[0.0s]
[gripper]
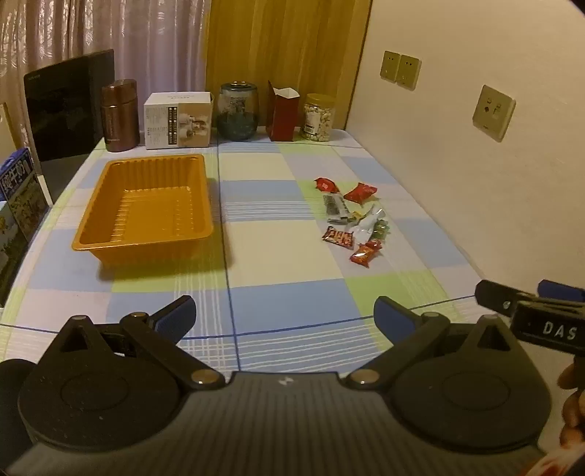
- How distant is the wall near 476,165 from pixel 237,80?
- roughly 697 millimeters
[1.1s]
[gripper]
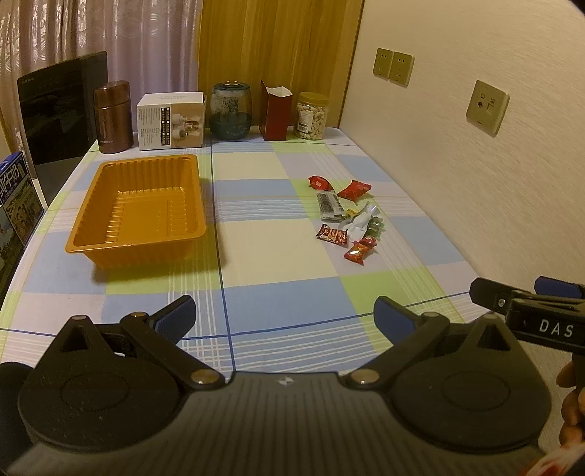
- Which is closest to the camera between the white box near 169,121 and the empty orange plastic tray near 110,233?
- the empty orange plastic tray
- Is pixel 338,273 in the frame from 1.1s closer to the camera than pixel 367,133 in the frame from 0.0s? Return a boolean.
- true
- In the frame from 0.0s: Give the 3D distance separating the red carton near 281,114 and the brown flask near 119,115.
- roughly 455 millimeters
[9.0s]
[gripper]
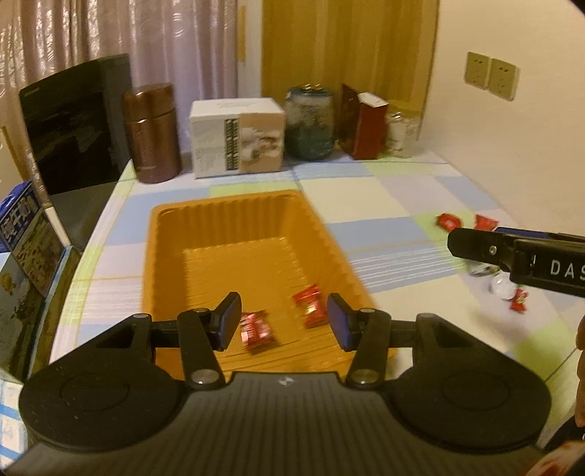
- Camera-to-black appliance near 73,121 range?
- roughly 543 millimeters
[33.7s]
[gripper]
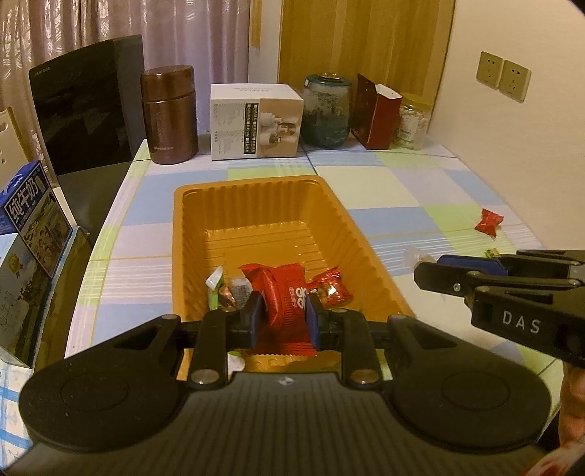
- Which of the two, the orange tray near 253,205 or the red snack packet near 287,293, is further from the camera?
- the orange tray
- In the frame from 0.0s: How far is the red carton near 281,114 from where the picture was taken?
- roughly 723 millimeters
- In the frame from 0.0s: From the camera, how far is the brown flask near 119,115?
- roughly 589 millimeters
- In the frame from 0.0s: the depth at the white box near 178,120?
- roughly 637 millimeters
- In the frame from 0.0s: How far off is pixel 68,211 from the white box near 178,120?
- roughly 363 millimeters
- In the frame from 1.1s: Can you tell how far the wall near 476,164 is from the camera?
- roughly 429 millimeters
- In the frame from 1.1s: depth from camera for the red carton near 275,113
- roughly 723 millimeters
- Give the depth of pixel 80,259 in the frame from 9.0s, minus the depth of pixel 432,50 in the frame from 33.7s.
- 206 millimeters
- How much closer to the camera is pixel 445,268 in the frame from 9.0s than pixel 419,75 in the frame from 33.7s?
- 273 millimeters
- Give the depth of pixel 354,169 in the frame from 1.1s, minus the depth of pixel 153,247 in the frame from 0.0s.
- 360 millimeters
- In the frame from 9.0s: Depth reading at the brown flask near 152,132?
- roughly 457 millimeters
